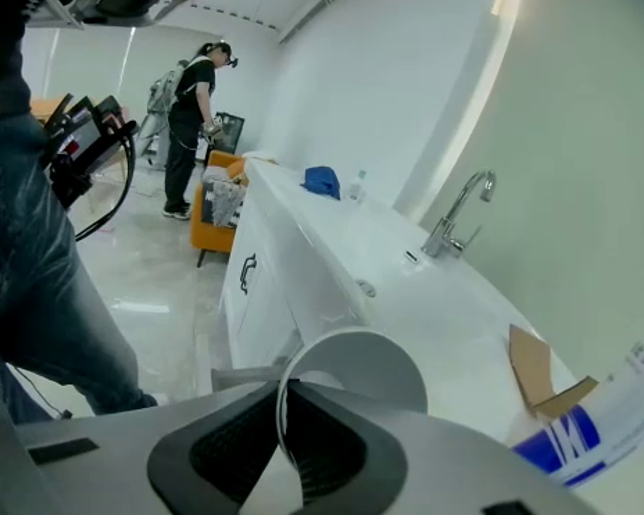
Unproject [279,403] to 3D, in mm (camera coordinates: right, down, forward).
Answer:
(-19, 71, 86)

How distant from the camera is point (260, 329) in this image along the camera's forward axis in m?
0.463

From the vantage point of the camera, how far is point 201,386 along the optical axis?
18.3cm

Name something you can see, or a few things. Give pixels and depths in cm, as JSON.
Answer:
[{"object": "faucet", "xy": [442, 232], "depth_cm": 53.9}, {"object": "white cup", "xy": [362, 367], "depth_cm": 11.9}]

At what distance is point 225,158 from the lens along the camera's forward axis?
222.5 cm

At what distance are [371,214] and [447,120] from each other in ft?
1.501

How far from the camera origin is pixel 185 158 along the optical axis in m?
1.430

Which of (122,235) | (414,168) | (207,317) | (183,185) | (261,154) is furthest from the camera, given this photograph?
(261,154)

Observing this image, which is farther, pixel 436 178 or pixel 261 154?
pixel 261 154

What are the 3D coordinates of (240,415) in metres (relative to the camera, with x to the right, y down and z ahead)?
(-0.029, 0.059, 0.061)

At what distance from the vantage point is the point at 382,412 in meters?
0.068

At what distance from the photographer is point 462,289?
46.8cm

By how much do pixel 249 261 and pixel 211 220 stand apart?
69.4 centimetres

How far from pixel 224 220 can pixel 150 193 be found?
4.896 ft

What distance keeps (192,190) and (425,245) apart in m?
2.605

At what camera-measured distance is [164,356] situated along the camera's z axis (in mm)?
680

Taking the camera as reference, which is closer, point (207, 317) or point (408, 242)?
point (408, 242)

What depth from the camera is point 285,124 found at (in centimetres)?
202.1
